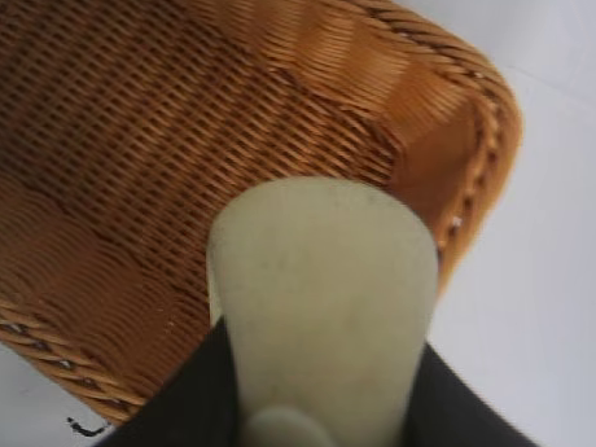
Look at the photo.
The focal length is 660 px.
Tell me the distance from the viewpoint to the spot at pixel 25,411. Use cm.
32.6 centimeters

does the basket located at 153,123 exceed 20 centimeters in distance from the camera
Yes

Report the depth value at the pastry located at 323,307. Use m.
0.082 meters

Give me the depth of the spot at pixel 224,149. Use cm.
31.9 centimeters

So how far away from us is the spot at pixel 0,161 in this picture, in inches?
12.5 inches

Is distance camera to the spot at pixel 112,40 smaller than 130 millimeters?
No

